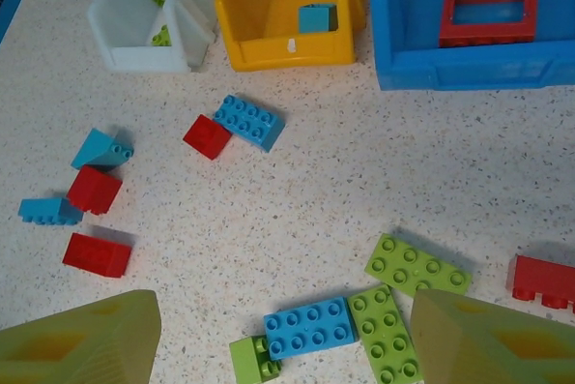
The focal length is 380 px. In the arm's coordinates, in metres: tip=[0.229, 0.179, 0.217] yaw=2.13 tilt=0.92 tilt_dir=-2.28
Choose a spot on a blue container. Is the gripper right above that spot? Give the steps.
Blue container: at (544, 63)
Where the gripper would land: (387, 320)
Error right in the picture ≈ 0.122 m
Error up in the picture ≈ 0.149 m
Picture right, in the arm's axes = (cos(yaw), sin(yaw)) = (cos(2.13), sin(2.13)) = (-0.531, 0.848)
Picture up, in the arm's axes = (-sin(yaw), cos(yaw)) = (-0.848, -0.531)
Move = error right × picture right + error up × picture up = 0.122 × (-0.531, 0.848) + 0.149 × (-0.848, -0.531) = (-0.191, 0.024) m
Target = tip + move = (0.229, 0.179) + (-0.191, 0.024) = (0.038, 0.203) m
Distance to move = √((-0.191)² + 0.024²) = 0.193 m
Lined up (within 0.02 m)? 0.193 ≥ 0.02, so no
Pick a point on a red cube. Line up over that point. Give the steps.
Red cube: at (207, 135)
Where the gripper would land: (387, 320)
Error right in the picture ≈ -0.145 m
Error up in the picture ≈ 0.165 m
Picture right, in the arm's axes = (cos(yaw), sin(yaw)) = (cos(2.13), sin(2.13)) = (-0.531, 0.848)
Picture up, in the arm's axes = (-sin(yaw), cos(yaw)) = (-0.848, -0.531)
Move = error right × picture right + error up × picture up = -0.145 × (-0.531, 0.848) + 0.165 × (-0.848, -0.531) = (-0.063, -0.211) m
Target = tip + move = (0.229, 0.179) + (-0.063, -0.211) = (0.166, -0.032) m
Distance to move = √((-0.063)² + (-0.211)²) = 0.220 m
Lined up already (within 0.02 m)? 0.220 ≥ 0.02, so no
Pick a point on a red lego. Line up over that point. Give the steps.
Red lego: at (101, 256)
Where the gripper would land: (387, 320)
Error right in the picture ≈ -0.256 m
Error up in the picture ≈ 0.060 m
Picture right, in the arm's axes = (cos(yaw), sin(yaw)) = (cos(2.13), sin(2.13)) = (-0.531, 0.848)
Picture up, in the arm's axes = (-sin(yaw), cos(yaw)) = (-0.848, -0.531)
Move = error right × picture right + error up × picture up = -0.256 × (-0.531, 0.848) + 0.060 × (-0.848, -0.531) = (0.085, -0.249) m
Target = tip + move = (0.229, 0.179) + (0.085, -0.249) = (0.314, -0.070) m
Distance to move = √(0.085² + (-0.249)²) = 0.263 m
Lined up already (within 0.02 m)? 0.263 ≥ 0.02, so no
